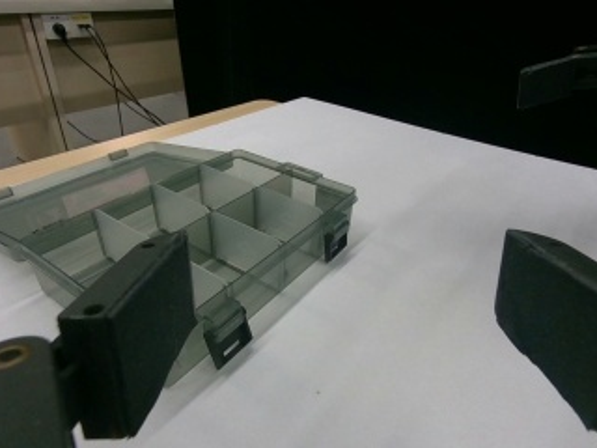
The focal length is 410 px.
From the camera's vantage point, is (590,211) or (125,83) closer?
(590,211)

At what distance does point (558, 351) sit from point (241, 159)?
1.104 feet

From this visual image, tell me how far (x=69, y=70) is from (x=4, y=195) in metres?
1.385

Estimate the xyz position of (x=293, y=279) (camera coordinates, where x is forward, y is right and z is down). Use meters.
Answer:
(0.285, -0.003, 0.039)

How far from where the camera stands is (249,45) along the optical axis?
1.226m

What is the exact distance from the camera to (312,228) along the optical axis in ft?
0.900

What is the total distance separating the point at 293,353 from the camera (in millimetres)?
232

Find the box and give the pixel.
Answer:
(189, 224)

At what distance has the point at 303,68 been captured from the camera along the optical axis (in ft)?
3.695

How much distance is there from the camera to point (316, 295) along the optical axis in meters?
0.274

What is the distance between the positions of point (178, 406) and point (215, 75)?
4.365 ft

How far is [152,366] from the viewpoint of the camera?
70mm

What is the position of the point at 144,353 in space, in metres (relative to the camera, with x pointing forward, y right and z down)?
(0.067, -0.025, 0.021)

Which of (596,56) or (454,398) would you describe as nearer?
(454,398)

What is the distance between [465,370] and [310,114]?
0.468 m

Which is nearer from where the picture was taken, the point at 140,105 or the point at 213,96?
the point at 213,96

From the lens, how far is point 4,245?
25.7cm

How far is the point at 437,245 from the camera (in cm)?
33.0
